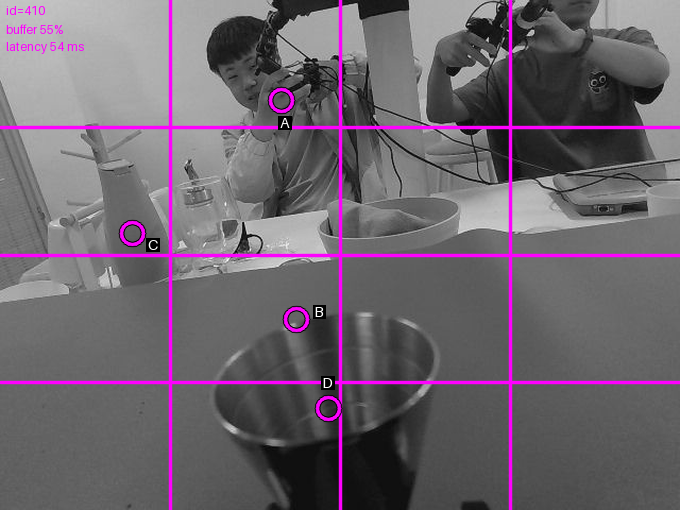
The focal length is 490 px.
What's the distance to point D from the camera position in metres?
0.127 meters
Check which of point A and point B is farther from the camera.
Point A
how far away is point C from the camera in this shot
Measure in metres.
0.596 meters
